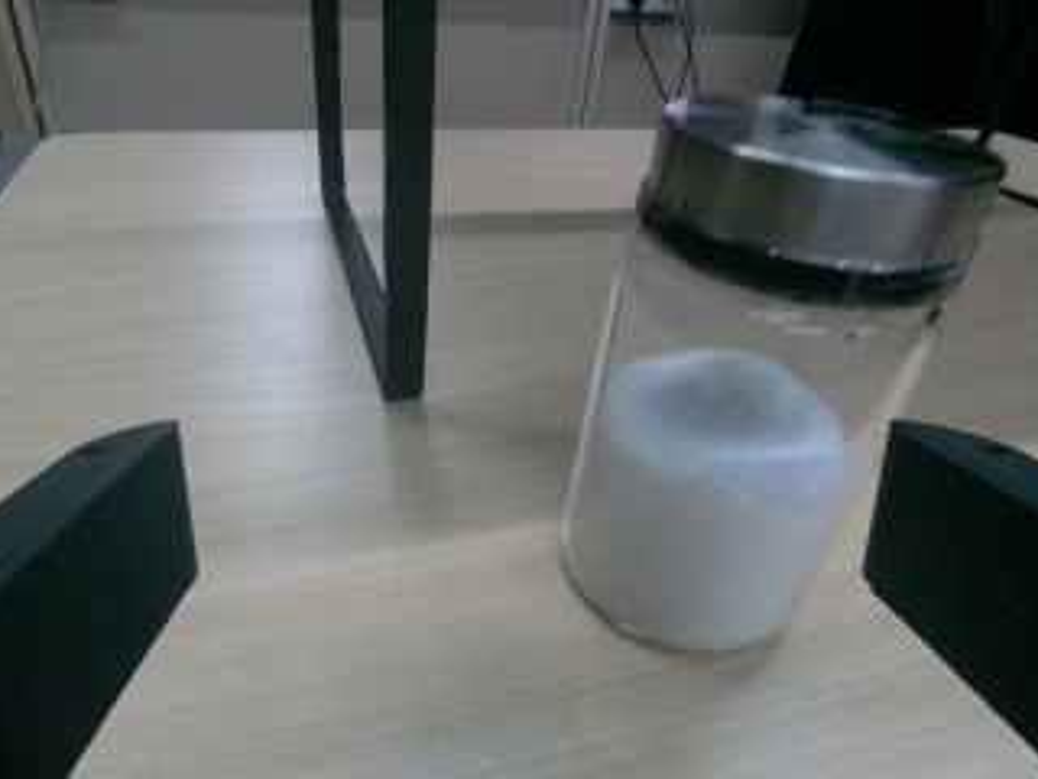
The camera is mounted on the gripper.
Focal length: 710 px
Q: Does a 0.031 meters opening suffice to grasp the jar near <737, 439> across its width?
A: nope
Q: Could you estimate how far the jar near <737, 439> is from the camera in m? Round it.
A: Along the camera's viewing axis, the jar near <737, 439> is 0.12 meters out.
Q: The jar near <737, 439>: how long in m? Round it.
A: The true length of the jar near <737, 439>, not its pixel size, is 0.11 meters.
